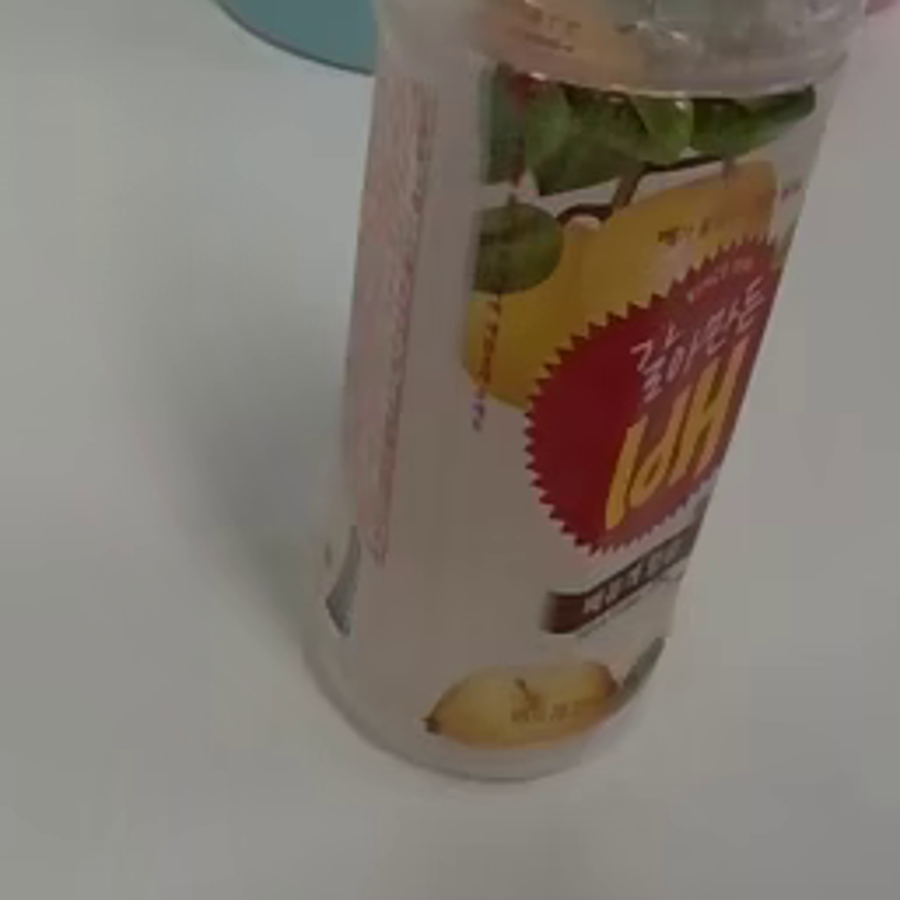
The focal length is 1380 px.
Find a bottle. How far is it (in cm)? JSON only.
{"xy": [611, 33], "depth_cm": 16.8}
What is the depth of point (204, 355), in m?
0.344
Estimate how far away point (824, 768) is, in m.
0.260
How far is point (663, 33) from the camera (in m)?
0.168
